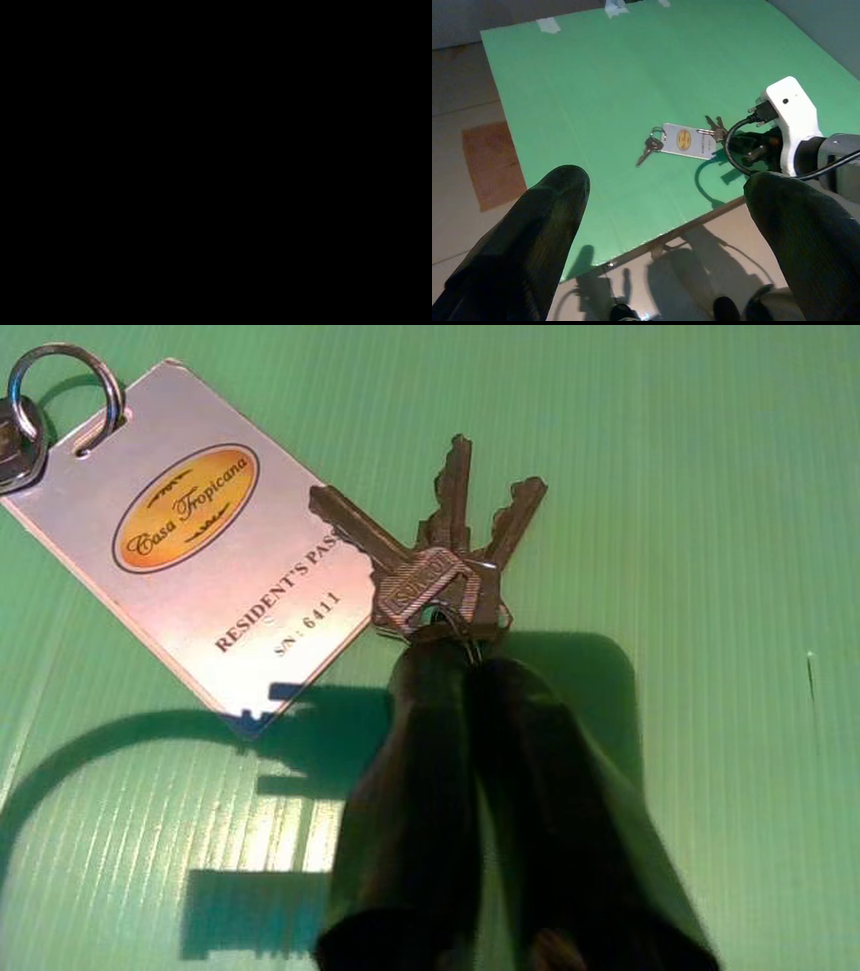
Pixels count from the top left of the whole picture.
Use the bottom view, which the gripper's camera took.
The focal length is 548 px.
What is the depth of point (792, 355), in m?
0.135
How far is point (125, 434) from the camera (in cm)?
12.4
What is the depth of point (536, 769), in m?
0.069
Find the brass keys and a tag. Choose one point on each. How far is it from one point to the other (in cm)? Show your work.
Brass keys: pixel (430, 546), depth: about 11.5 cm
Tag: pixel (201, 540), depth: about 11.6 cm
Gap in the image plane: about 4.9 cm
Depth gap = 11.6 - 11.5 = 0.1 cm
Total distance = sqrt(gap in the image plane^2 + depth gap^2) = sqrt(4.9^2 + 0.1^2) = 4.9 cm
